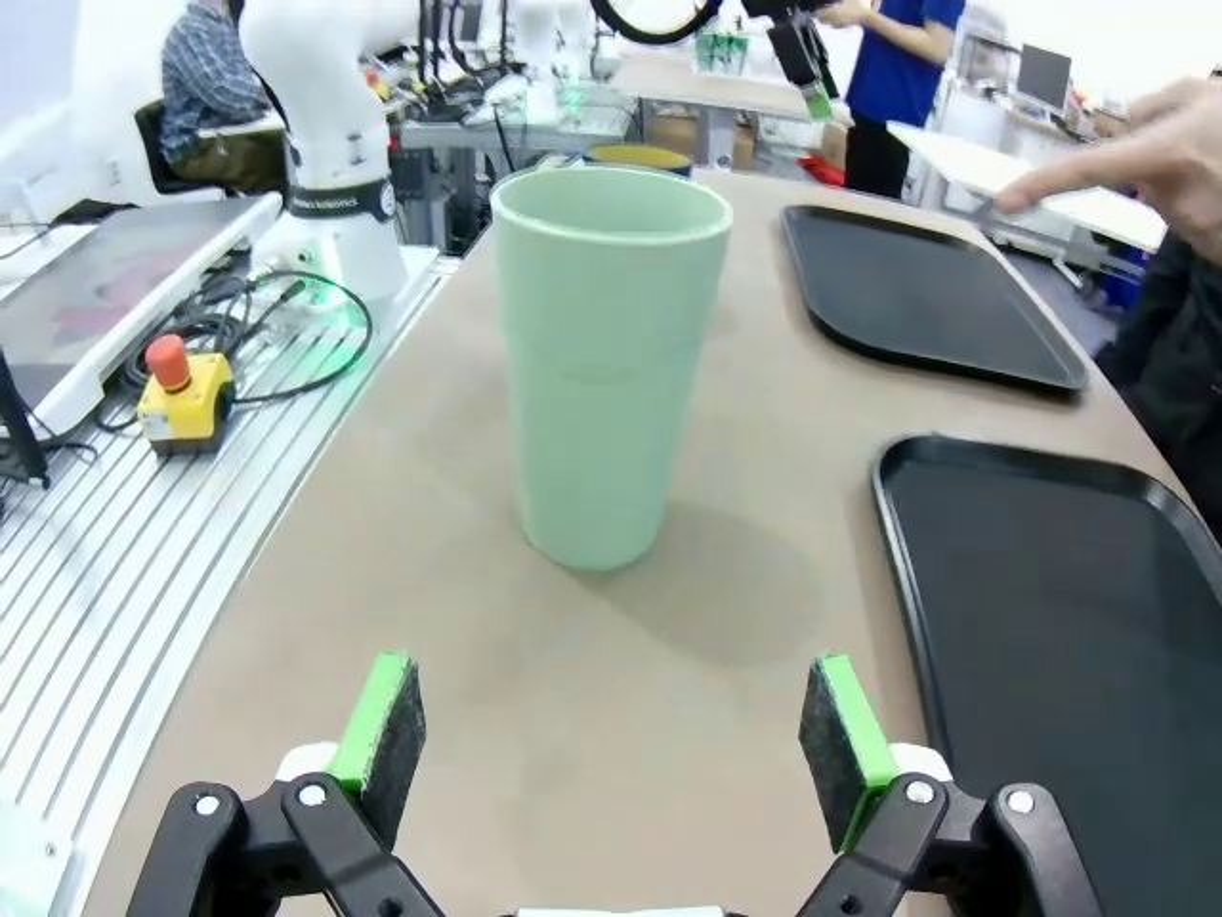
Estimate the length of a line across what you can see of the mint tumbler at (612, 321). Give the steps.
Physical size ≈ 17.8 cm
Endpoints: (612, 167), (612, 570)
Size in the image = 570 − 167 = 403 px
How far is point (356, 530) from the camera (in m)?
0.327
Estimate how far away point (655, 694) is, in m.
0.269
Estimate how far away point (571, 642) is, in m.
0.286
